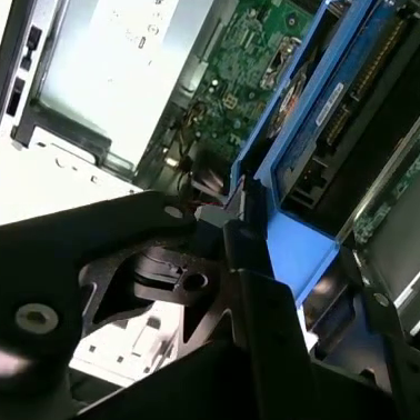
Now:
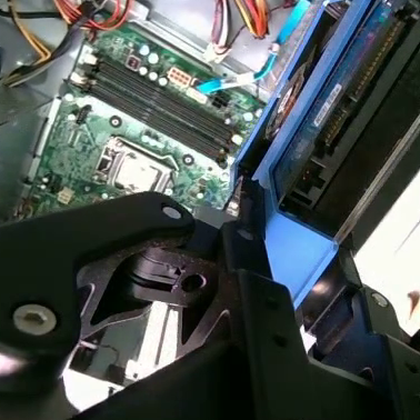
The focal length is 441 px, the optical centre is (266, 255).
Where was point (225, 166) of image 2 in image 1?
hidden
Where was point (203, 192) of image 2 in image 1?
hidden
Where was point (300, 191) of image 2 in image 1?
moved
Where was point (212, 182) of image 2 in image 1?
hidden
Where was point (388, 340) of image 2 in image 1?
on the gripper
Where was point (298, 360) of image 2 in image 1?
on the gripper
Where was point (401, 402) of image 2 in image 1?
on the gripper
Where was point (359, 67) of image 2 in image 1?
moved
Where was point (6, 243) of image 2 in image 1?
on the gripper
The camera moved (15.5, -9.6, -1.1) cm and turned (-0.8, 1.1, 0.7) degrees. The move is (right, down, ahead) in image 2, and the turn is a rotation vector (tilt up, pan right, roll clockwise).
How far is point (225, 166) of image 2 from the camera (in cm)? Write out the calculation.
Same point in image 1: hidden, so can't triangulate
Depth ≈ 42.8 cm
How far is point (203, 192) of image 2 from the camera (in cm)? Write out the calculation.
Same point in image 1: hidden, so can't triangulate
Depth ≈ 44.7 cm
